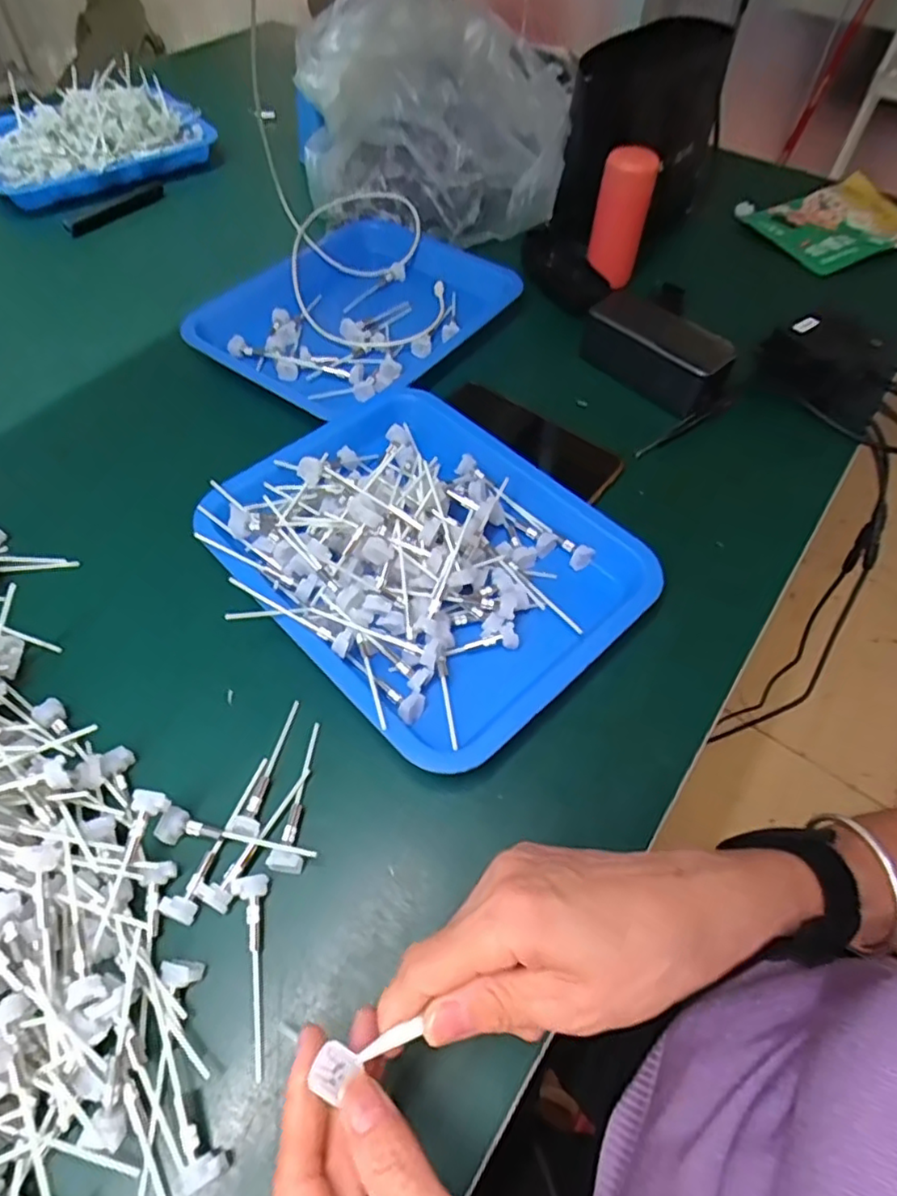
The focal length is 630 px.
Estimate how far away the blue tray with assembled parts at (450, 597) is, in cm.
43.9
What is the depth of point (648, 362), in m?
0.54
